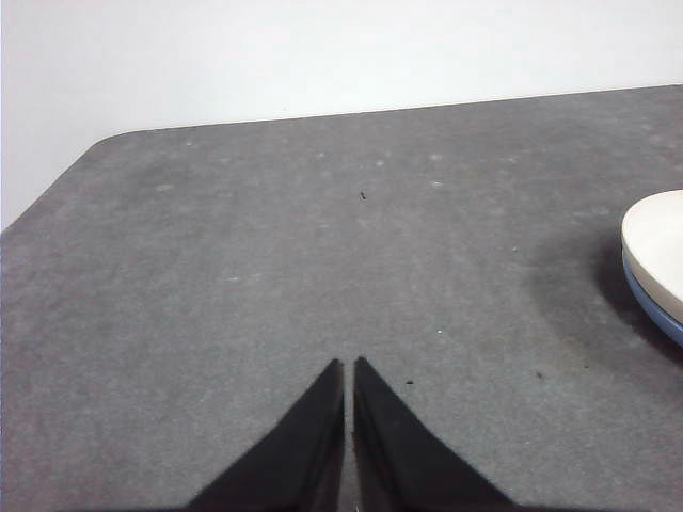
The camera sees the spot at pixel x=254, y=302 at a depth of 0.345 m.
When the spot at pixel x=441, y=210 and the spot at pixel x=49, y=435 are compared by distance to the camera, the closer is the spot at pixel x=49, y=435.
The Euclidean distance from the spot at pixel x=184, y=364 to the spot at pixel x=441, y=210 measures 0.259 m.
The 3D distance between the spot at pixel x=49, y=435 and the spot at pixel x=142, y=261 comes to 0.167 m.
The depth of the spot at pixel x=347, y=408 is 0.262 m.
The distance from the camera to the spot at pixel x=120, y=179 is 0.551 m.
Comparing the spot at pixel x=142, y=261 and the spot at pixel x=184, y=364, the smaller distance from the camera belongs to the spot at pixel x=184, y=364.
